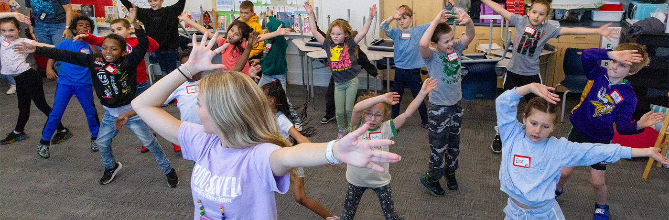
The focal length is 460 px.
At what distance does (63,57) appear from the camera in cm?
279

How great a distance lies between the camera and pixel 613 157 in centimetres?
187

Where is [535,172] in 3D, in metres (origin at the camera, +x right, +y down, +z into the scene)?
(0.91, 0.28, 2.09)

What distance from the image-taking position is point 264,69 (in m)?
4.67

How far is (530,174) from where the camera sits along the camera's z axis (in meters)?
2.10

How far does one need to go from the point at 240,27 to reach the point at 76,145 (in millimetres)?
2026

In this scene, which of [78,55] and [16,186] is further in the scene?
[16,186]

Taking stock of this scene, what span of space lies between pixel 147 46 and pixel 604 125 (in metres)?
2.99

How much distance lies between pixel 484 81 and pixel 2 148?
4.69 meters

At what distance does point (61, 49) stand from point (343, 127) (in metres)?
2.33

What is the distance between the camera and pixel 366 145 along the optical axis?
1.08m

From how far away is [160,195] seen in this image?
334cm

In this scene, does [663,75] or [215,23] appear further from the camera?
[215,23]

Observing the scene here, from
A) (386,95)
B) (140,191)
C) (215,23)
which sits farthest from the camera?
(215,23)

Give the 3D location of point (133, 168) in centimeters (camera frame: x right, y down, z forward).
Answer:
(-167, 48, 382)

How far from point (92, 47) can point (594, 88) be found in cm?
371

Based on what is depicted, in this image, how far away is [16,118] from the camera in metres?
5.10

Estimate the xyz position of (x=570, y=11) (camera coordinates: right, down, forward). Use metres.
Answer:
(2.82, -1.18, 5.48)

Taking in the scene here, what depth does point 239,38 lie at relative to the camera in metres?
3.83

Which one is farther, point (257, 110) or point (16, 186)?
point (16, 186)

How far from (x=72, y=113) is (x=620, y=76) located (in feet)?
17.3

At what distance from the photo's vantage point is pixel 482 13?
558cm

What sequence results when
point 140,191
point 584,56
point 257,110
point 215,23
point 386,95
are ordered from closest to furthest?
point 257,110 < point 386,95 < point 584,56 < point 140,191 < point 215,23
